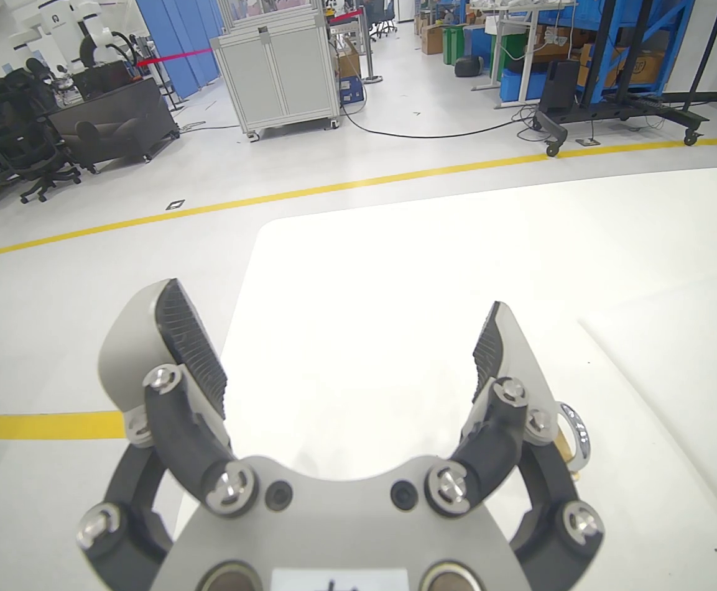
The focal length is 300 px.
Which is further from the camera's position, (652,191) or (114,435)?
(114,435)

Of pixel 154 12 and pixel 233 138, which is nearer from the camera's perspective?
pixel 233 138

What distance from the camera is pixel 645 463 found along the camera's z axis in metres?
0.193

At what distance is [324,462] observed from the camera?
0.224m

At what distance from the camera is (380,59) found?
4605 millimetres

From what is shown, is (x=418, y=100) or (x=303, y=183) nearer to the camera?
(x=303, y=183)

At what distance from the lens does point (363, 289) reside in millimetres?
336

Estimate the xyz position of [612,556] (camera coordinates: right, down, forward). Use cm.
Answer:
(15.3, 15.7, 16.5)

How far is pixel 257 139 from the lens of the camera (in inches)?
110.67

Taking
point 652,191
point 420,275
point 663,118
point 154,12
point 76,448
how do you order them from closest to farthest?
point 420,275, point 652,191, point 76,448, point 663,118, point 154,12

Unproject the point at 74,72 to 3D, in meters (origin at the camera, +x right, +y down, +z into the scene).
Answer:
(-2.713, -2.129, 2.463)

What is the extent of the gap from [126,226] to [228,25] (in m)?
1.790

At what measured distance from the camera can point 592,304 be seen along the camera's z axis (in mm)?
281

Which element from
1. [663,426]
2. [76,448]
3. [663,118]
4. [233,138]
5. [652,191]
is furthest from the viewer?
[233,138]

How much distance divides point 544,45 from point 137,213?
11.469 feet

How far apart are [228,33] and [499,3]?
2.217 meters

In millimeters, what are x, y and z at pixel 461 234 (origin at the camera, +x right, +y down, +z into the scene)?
(129, -77, 375)

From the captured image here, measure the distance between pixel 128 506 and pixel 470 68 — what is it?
14.913 feet

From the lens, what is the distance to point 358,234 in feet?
1.324

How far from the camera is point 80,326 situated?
4.412 ft

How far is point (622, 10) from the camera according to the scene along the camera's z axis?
1678 mm

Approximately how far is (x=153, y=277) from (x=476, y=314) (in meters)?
1.735

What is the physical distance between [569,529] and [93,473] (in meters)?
1.312
